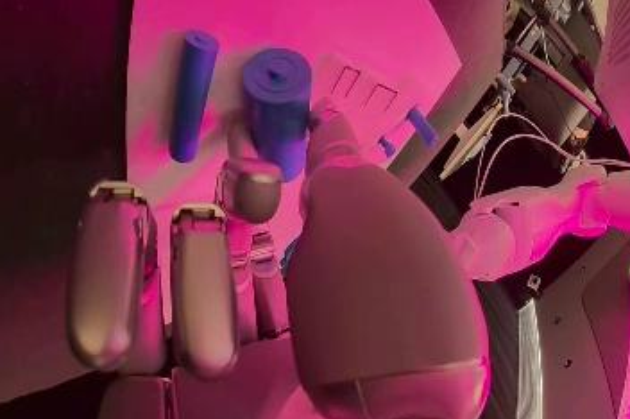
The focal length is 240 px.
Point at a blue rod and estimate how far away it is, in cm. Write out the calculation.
Position in the image: (190, 95)
Edge pixels: (183, 162), (202, 33)
Size in pixels = sqrt((202 - 183)**2 + (162 - 33)**2) = 130 px
Real size ~ 4.9 cm
Depth = focal length * real size / size in pixels = 240 * 4.9 / 130 = 9.0 cm
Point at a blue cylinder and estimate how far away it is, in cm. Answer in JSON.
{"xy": [280, 106], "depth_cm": 11.0}
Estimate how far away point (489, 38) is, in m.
0.29
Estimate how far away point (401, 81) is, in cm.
21.1
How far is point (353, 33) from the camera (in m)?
0.14
